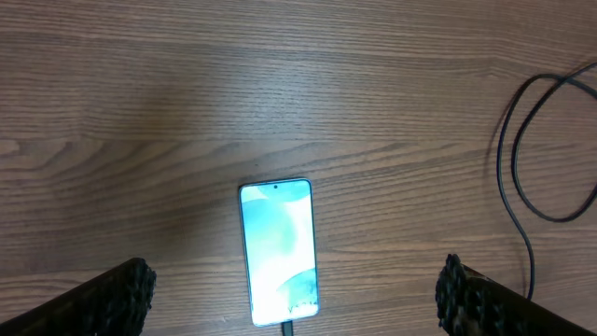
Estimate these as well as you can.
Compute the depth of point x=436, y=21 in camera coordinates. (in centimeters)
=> about 33.4 cm
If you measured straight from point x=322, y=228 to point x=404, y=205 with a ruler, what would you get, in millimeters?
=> about 103 mm
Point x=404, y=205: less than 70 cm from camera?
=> yes
